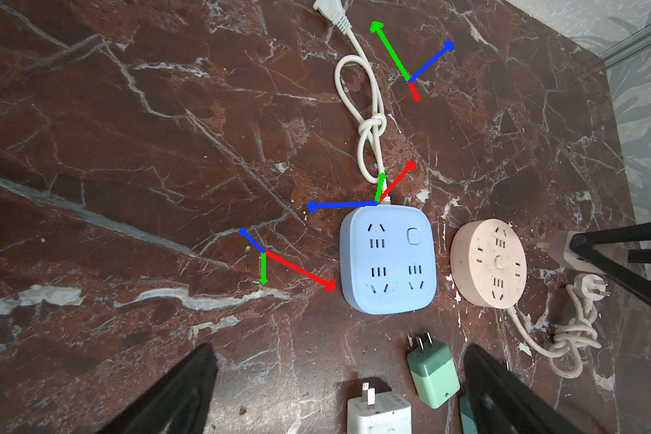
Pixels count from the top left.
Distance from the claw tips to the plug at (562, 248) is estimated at 10.2 in.
